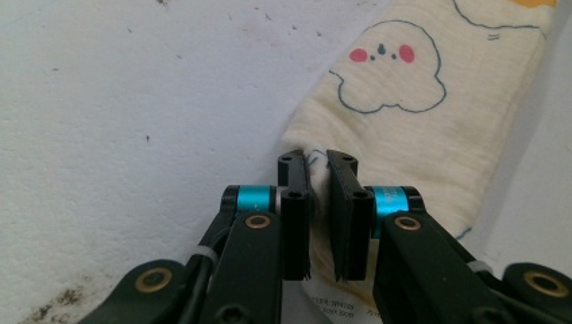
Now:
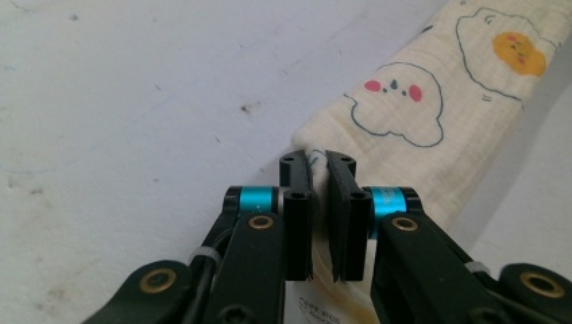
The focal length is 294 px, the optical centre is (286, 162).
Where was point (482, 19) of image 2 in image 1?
out of view
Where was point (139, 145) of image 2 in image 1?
[36, 37]
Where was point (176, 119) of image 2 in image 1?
[82, 12]
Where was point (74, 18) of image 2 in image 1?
out of view
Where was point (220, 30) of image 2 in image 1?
out of view
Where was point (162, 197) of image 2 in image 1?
[64, 86]
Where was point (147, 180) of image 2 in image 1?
[46, 70]
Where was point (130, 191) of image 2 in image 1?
[24, 81]
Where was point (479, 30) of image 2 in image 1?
out of view
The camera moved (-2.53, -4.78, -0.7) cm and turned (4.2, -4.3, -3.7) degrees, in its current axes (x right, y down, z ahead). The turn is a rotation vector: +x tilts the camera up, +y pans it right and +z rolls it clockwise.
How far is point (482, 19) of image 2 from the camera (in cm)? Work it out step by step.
In image 1: out of view, so can't triangulate
Depth by eye ≈ 18.7 cm
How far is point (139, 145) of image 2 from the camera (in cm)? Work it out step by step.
In image 1: (36, 37)
Lens distortion: small
With the camera's turn undone = (36, 37) rotated by (-4.2, 4.3, 3.7) degrees = (85, 54)
Parallax in y = 54 − 145 = -91 px
Pixels from centre = 54 − 162 = -108 px
Depth = (focal length × move down − pixels from centre × move ahead) ÷ parallax = (294 × (-4.78) − (-108) × (-0.7)) ÷ (-91) = (-1405.32 − 75.6) ÷ (-91) = -1480.92 ÷ (-91) = 16.3 cm
